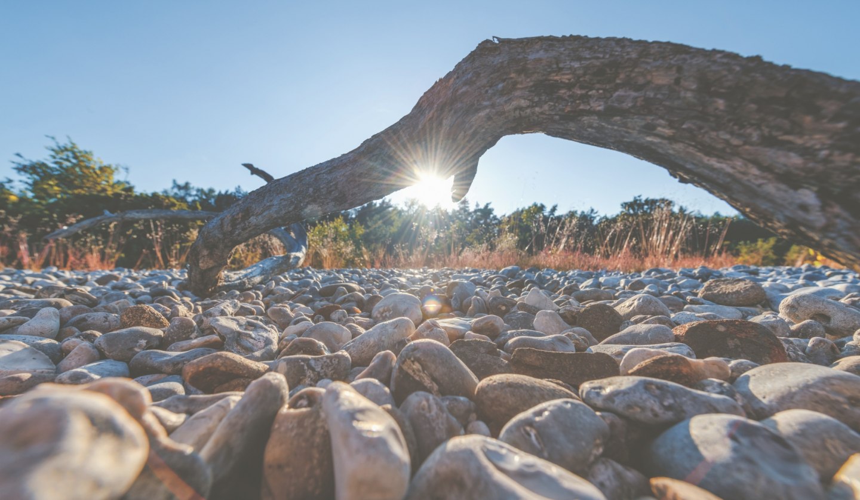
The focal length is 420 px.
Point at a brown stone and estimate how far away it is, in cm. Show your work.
Pixel: (732, 340)
Edge pixels: (672, 332), (785, 349)
Size in the image = √((785 − 672)² + (349 − 332)²) = 114 px
Real size ≈ 8.2 cm
Depth = focal length × real size / size in the image = 420 × 8.2 / 114 = 30.2 cm
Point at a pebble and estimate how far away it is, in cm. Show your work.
Pixel: (654, 400)
Edge pixels: (580, 392), (743, 410)
Size in the image = √((743 − 580)² + (410 − 392)²) = 164 px
Real size ≈ 8.6 cm
Depth = focal length × real size / size in the image = 420 × 8.6 / 164 = 22.0 cm
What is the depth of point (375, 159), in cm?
41.2
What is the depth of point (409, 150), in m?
0.408
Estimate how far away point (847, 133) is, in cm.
22.7
